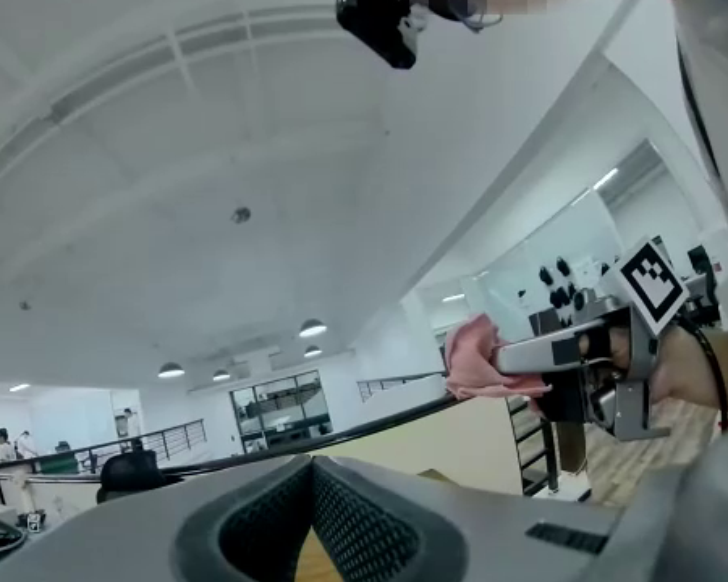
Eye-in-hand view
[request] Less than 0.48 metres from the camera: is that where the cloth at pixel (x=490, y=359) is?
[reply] yes
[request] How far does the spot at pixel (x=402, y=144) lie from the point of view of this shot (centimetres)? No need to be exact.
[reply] about 256 centimetres
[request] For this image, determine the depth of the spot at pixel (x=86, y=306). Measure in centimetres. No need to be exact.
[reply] about 247 centimetres
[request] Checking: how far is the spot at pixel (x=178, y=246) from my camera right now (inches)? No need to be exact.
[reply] about 110 inches
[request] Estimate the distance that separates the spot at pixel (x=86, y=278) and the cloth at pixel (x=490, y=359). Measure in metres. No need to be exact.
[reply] about 4.53 metres
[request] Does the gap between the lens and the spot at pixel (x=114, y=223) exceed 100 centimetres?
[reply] yes
